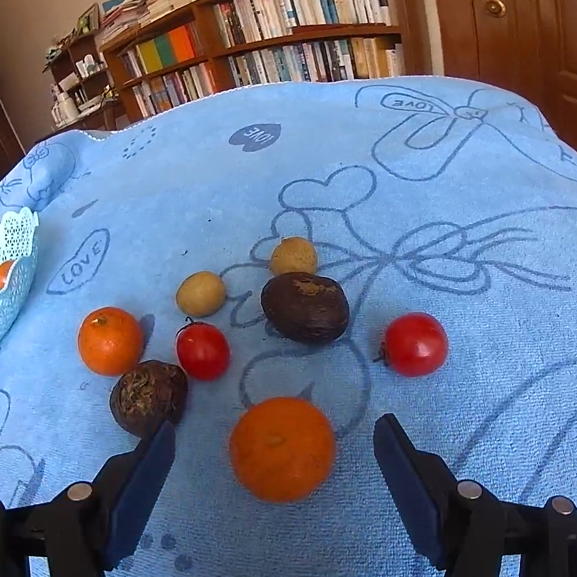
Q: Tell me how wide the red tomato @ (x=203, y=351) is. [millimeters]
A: 25 mm wide.
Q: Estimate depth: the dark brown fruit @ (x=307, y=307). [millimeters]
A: 154 mm or so.
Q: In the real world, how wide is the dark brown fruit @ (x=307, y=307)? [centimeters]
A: roughly 4.0 cm
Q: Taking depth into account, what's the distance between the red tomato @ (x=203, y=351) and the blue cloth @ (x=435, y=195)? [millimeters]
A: Close to 192 mm.
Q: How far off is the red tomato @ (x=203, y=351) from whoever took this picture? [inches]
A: Roughly 6.2 in from the viewpoint.
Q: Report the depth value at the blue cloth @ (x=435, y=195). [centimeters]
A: Maybe 21.8 cm.
